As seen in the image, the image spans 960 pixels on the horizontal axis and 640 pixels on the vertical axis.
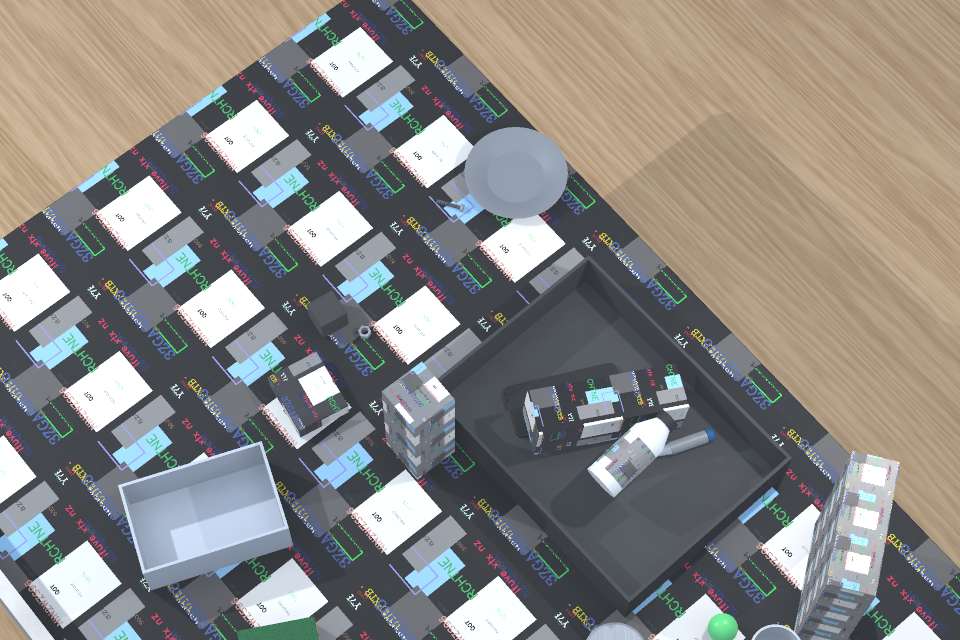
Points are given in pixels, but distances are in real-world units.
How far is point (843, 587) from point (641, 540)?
15.30 inches

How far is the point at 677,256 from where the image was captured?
3.647m

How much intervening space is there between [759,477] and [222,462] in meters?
0.730

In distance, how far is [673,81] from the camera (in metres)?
3.790

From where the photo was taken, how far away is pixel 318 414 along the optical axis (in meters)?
2.816

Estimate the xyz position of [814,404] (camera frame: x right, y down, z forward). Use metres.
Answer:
(0.576, 0.145, 3.536)

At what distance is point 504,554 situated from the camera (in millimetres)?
2767

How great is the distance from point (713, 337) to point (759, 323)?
0.718 meters

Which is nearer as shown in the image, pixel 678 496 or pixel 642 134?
pixel 678 496

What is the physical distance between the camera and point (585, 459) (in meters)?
2.819

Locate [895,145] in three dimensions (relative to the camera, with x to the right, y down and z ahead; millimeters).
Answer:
(756, -318, 3740)

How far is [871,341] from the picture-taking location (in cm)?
358.4

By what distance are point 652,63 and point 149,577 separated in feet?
5.147

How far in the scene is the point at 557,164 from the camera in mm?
2989

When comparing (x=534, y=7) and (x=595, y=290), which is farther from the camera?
(x=534, y=7)

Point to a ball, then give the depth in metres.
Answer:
[722, 627], 2.689 metres

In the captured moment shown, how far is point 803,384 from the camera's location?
11.651ft

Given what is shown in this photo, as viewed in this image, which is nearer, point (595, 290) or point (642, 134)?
point (595, 290)

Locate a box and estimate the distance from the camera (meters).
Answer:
[847,549], 2.470 meters
